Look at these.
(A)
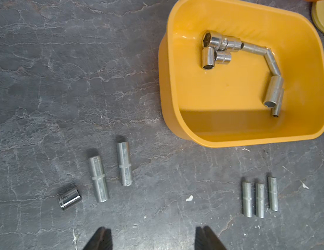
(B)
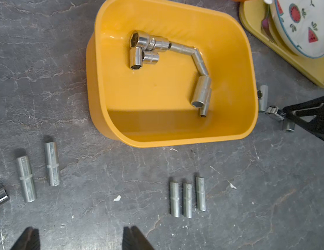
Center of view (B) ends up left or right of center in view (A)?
right
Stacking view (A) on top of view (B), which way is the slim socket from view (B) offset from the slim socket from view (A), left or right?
left
